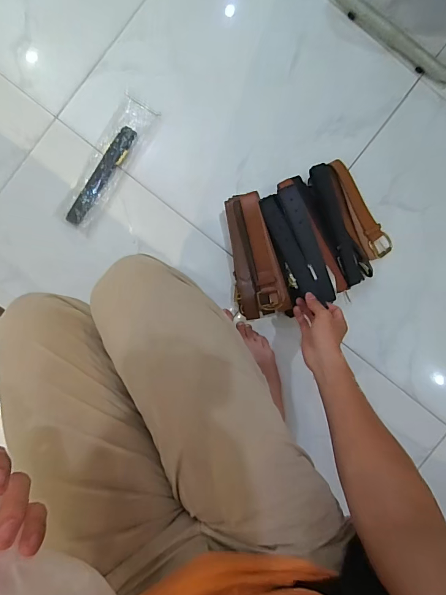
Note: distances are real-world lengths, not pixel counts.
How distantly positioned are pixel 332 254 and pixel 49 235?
0.64 meters

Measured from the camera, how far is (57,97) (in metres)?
0.78

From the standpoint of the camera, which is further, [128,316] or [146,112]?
[146,112]

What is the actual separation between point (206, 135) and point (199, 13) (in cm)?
27.8

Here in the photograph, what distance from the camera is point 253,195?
0.69 meters

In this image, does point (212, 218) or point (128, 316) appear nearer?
point (128, 316)

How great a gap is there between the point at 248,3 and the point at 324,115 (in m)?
0.30

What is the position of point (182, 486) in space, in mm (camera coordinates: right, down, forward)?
(-47, 222, 406)

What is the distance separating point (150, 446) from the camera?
0.44m

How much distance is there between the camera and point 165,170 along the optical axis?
79.9 cm

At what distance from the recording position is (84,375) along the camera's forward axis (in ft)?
1.39

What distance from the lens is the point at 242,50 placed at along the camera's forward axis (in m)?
0.79

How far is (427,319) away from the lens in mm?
873

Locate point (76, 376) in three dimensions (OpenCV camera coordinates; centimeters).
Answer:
(-17.7, 9.5, 41.6)

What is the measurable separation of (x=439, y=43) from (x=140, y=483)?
1114 millimetres

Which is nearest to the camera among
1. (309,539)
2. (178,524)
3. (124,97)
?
(309,539)

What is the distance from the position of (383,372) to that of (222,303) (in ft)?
1.39

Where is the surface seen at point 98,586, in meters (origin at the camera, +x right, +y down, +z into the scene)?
(-0.096, 0.223, 0.267)

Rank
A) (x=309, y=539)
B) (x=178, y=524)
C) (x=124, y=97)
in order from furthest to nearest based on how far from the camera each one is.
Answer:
(x=124, y=97) → (x=178, y=524) → (x=309, y=539)

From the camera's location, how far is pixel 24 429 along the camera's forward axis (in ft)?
1.28

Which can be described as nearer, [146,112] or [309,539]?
[309,539]

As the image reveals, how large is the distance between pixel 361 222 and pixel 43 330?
0.70 meters

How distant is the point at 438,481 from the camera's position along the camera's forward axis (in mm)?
882
